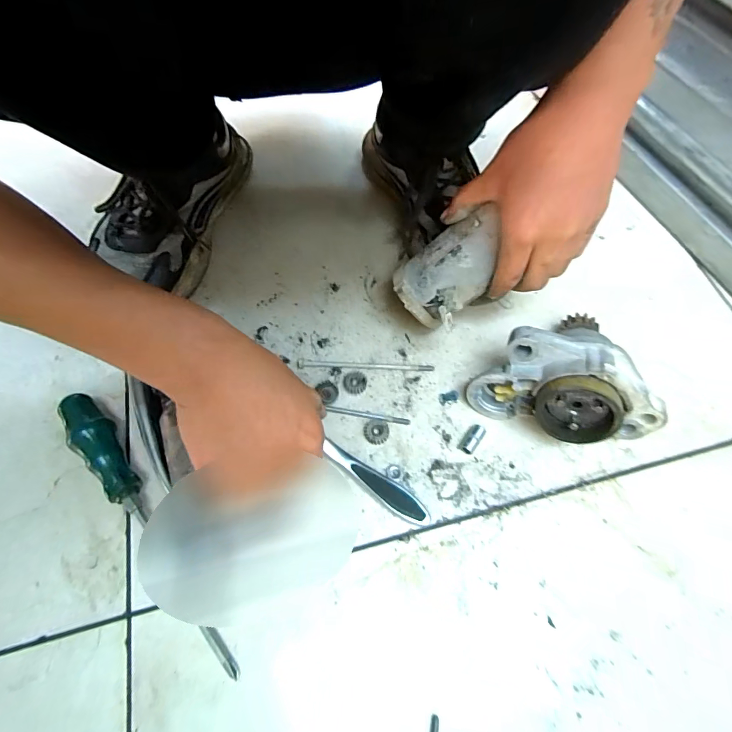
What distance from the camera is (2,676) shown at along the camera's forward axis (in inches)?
10.57

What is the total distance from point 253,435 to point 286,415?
24mm

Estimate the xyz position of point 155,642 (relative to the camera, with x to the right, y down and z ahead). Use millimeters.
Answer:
(-146, 192, 280)

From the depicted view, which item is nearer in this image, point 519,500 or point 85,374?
point 519,500

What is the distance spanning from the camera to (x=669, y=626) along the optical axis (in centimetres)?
29.8

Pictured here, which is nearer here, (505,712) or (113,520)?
(505,712)

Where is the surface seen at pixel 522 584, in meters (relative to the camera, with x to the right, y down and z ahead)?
(0.119, 0.166, 0.307)

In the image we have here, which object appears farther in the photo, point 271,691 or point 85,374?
point 85,374

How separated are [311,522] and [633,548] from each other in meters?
0.26

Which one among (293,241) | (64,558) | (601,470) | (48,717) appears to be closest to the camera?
(48,717)

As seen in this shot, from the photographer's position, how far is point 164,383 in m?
0.24

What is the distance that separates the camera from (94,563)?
0.30m

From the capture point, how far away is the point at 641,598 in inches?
11.98

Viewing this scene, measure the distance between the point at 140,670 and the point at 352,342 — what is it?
29.6 cm

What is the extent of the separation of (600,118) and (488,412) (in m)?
0.23

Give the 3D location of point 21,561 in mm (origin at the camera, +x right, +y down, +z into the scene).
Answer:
(-251, 143, 294)

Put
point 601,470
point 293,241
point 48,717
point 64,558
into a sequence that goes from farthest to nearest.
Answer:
1. point 293,241
2. point 601,470
3. point 64,558
4. point 48,717

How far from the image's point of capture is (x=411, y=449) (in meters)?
0.35

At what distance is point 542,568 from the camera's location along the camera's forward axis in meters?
0.31

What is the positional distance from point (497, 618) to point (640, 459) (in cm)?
18.6

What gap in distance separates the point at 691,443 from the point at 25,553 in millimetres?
553

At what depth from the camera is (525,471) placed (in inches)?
13.56

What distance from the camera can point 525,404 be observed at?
34.6 centimetres
